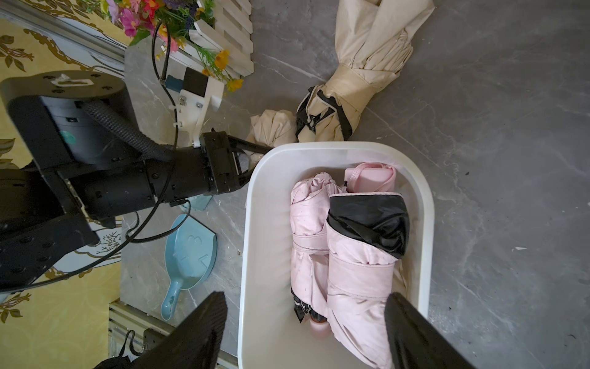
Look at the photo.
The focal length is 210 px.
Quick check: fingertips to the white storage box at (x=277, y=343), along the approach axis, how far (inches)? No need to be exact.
3 inches
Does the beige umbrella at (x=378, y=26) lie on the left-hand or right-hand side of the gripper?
Right
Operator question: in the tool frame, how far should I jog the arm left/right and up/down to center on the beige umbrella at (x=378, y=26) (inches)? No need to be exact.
3 inches to the right; 5 inches up
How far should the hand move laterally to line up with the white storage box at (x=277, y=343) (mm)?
29 millimeters to the left
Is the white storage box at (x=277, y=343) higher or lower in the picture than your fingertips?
Lower
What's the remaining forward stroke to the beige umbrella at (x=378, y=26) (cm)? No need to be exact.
20 centimeters
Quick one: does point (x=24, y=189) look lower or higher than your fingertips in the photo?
Higher
